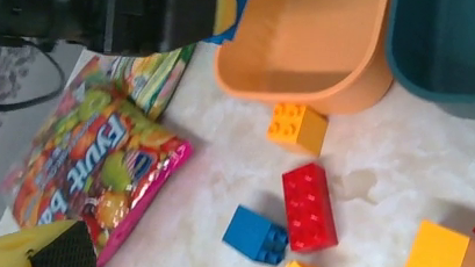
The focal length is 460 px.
Prompt: From the camera's view, which side of the red lego seen at column 312, row 231 faces away from the yellow-orange lego seen at column 441, row 264, left or right, so a sideways reach there won't hit the yellow-orange lego seen at column 441, row 264?
A) right B) left
Response: B) left

Prompt: If I tell a helper to swap the yellow-orange lego seen at column 441, row 264 with the red lego seen at column 312, row 231, in which direction would they carry the red lego seen at column 312, row 231 across the image, left or right?
A) right B) left
Response: A) right

